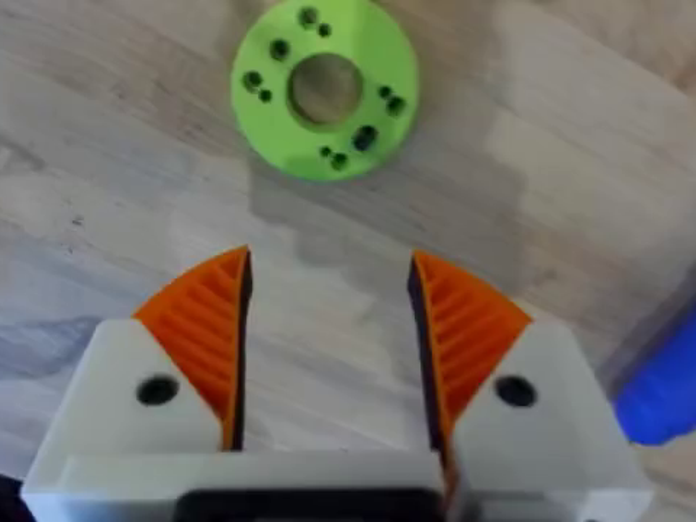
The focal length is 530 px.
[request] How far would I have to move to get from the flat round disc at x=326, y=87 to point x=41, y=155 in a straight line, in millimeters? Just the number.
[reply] 160
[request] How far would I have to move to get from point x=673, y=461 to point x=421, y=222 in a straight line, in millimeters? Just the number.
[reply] 277
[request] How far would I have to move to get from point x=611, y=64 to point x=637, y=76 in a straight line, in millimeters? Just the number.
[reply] 15
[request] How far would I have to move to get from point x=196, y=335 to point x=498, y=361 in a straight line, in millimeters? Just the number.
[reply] 74
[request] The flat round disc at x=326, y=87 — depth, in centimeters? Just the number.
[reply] 26.7
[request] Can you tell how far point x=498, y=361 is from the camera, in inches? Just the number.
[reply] 5.0
